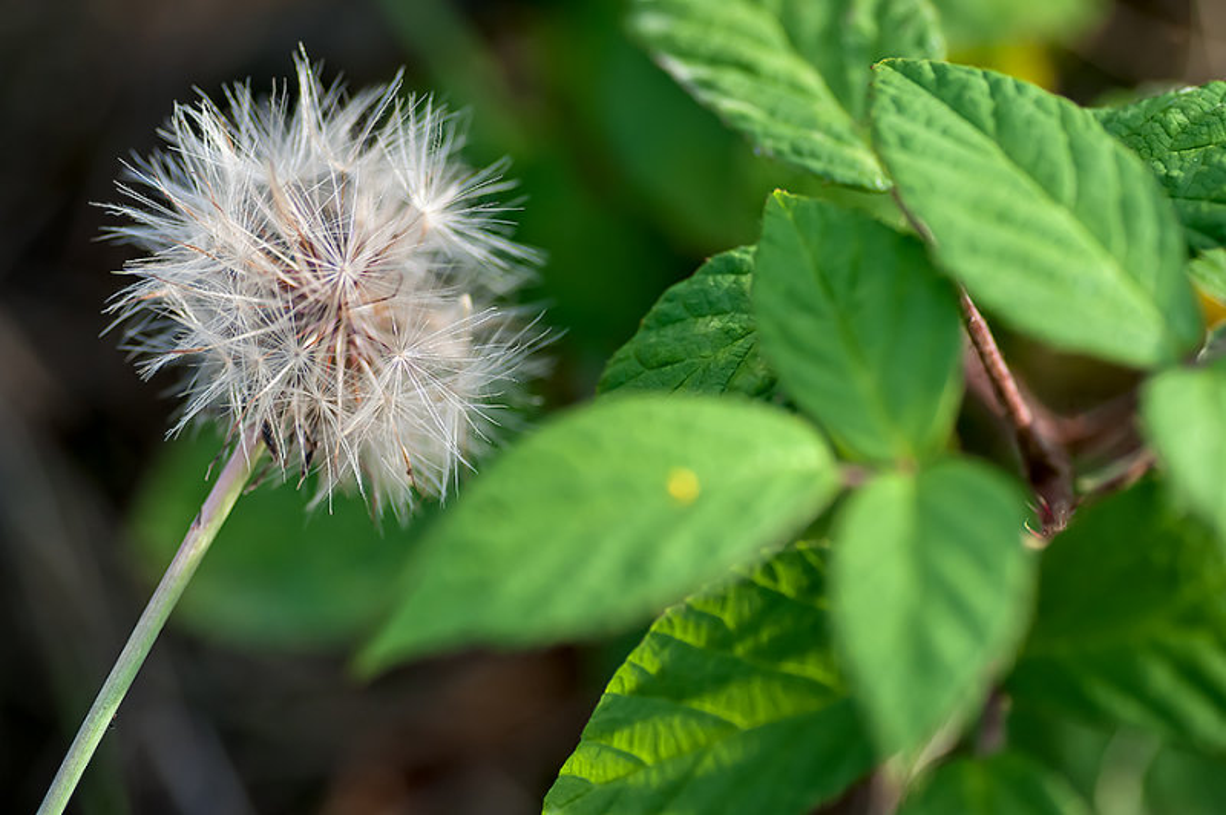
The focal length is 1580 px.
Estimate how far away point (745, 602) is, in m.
0.111
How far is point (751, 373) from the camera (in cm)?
12.1
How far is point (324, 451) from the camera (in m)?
0.136
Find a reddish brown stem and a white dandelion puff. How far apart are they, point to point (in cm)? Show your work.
Reddish brown stem: pixel (1026, 429), depth: about 12.6 cm
White dandelion puff: pixel (330, 282), depth: about 13.6 cm
Difference in the image plane: about 5.9 cm
Depth difference = 13.6 - 12.6 = 1.0 cm
Distance = sqrt(difference in the image plane^2 + depth difference^2) = sqrt(5.9^2 + 1.0^2) = 6.0 cm
